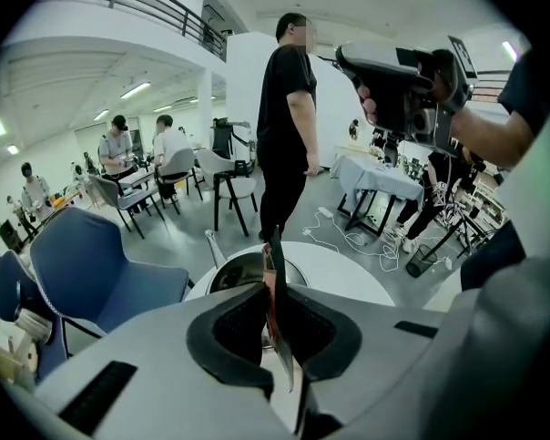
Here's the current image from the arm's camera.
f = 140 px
Prompt: Camera distance of pixel x=192, y=125?
(1) 5.65 meters (2) 1.92 meters (3) 9.68 meters (4) 3.29 meters
Response: (1) 5.65 meters

Prompt: How far do you reckon pixel x=219, y=166 is from pixel x=335, y=97?
(1) 3.65 meters (2) 7.56 meters
Response: (1) 3.65 meters

Prompt: Where along the depth axis is pixel x=219, y=166, counting from the camera?
(1) 1.40 meters (2) 2.61 meters
Response: (1) 1.40 meters

Prompt: What's the distance to pixel x=337, y=249 from the camera position?
(1) 2.74 meters (2) 0.67 meters (3) 1.36 meters (4) 0.33 meters
Response: (3) 1.36 meters

Prompt: What distance is pixel x=157, y=256 from the camera at?
(1) 2.23 meters (2) 0.61 meters (3) 1.17 meters (4) 4.25 meters
Response: (3) 1.17 meters

Prompt: Answer this for the image: pixel x=335, y=97 closer to the camera than pixel x=251, y=244?
(1) No (2) Yes
Response: (1) No

